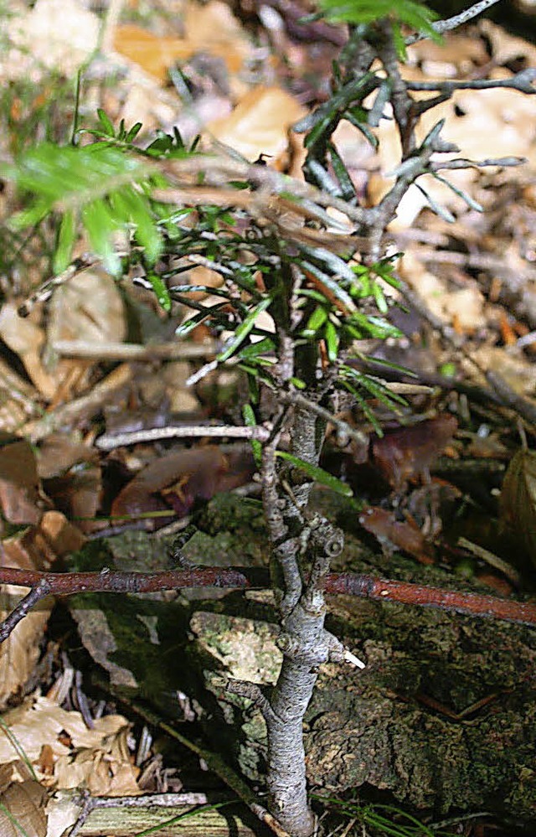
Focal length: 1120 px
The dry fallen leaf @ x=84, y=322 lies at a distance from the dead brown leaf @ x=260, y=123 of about 15.0 centimetres.
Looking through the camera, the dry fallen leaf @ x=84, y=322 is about 50.3 centimetres away.
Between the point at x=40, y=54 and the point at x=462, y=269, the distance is 22.4 centimetres.
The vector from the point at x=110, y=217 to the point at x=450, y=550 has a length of 21.3 centimetres.
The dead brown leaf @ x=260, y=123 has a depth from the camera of 57.1 centimetres.
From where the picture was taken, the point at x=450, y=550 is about 39.5 centimetres away.
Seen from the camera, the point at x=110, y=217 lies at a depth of 22.6 centimetres.
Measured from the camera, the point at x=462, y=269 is 55.8 centimetres away.
